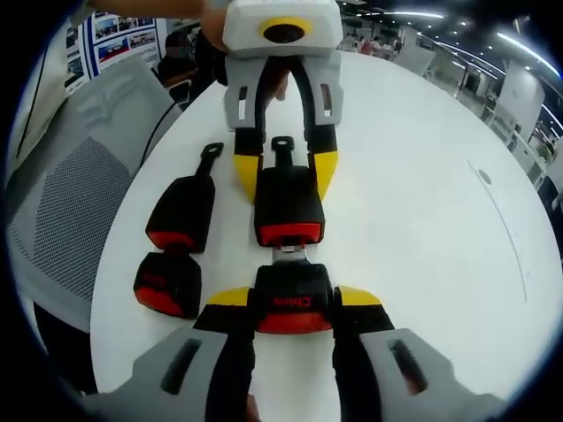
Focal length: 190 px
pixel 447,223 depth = 167 mm
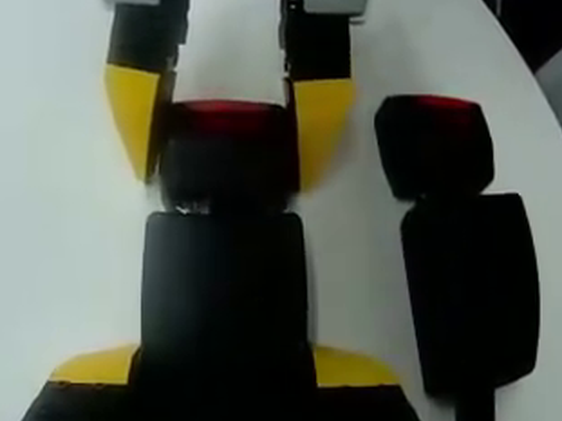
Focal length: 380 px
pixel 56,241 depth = 136 mm
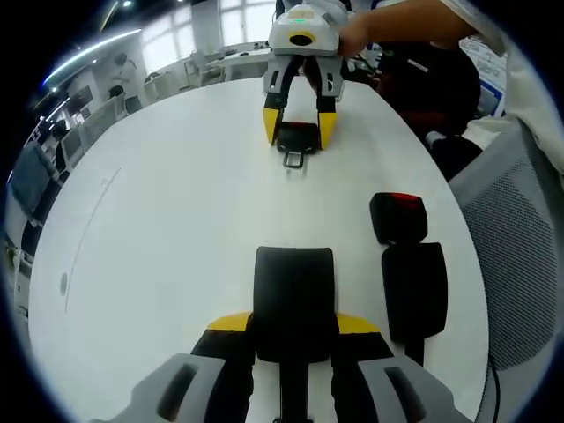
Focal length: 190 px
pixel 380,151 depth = 232 mm
